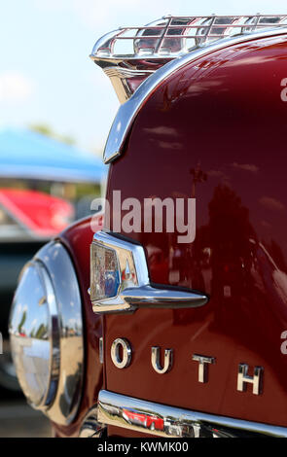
Operator: Work out how far the chrome letter o at (125, 353) is from the camera's viewpoint. Answer in centimeters.
Robot: About 103 cm
Operator: What would a ruler say the headlight lens at (50, 333) is, lengthwise, in centimeters?
Robot: About 22 cm
Operator: Estimate the true distance between the chrome letter o at (125, 353) and the headlight lens at (50, 333). Answer in centimeters.
Robot: About 25 cm
Operator: Give an estimate of the overall length of the chrome letter o at (125, 353). Answer in centimeters.
Robot: About 3 cm
Operator: what depth is the headlight lens at (50, 333) at
Answer in centimeters.
Robot: About 127 cm
